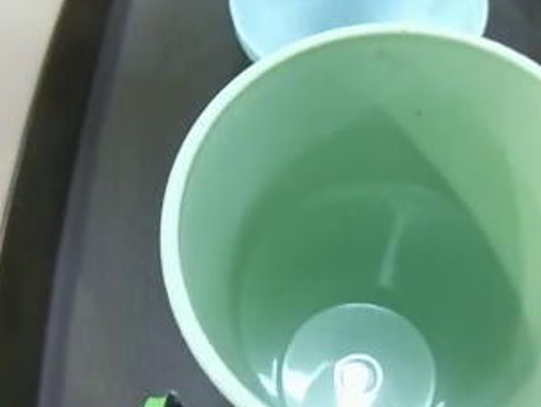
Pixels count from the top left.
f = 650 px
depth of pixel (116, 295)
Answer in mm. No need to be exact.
275
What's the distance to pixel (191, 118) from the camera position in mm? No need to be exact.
312
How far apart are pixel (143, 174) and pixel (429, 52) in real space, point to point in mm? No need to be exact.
199
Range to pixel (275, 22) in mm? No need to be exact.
275
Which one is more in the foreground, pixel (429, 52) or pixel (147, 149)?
pixel (429, 52)
